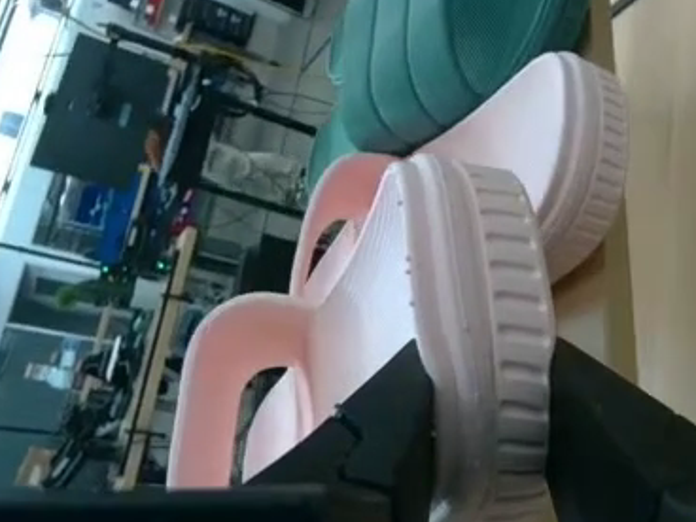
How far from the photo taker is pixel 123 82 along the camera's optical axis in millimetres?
2990

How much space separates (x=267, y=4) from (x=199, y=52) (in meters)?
1.738

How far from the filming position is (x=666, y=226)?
1.150 ft

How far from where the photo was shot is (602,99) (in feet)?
0.581

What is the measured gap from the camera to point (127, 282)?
3022 mm

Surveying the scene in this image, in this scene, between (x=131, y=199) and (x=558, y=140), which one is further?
(x=131, y=199)

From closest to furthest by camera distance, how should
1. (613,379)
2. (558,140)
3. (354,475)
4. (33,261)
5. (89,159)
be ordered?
(354,475) → (613,379) → (558,140) → (89,159) → (33,261)

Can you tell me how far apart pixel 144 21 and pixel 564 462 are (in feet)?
15.628

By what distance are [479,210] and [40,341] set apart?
450.9cm

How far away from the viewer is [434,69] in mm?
243

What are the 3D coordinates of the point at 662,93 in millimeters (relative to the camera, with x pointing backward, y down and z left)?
(-379, -111, -208)

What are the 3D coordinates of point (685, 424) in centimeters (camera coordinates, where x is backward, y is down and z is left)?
(-6.8, 2.0, -4.0)

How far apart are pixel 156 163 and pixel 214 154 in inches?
16.43

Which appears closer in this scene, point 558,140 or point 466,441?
point 466,441

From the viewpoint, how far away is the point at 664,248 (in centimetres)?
34.8

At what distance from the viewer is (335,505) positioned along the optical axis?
39 millimetres

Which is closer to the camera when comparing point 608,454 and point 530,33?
point 608,454

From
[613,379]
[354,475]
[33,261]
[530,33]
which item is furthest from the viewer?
[33,261]

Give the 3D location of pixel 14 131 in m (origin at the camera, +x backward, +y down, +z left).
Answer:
(-4.153, -0.823, 2.092)

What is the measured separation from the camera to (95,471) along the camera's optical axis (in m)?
3.051

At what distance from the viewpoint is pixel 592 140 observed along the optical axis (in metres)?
0.172

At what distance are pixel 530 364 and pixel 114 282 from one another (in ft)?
10.337

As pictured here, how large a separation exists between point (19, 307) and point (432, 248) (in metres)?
4.489
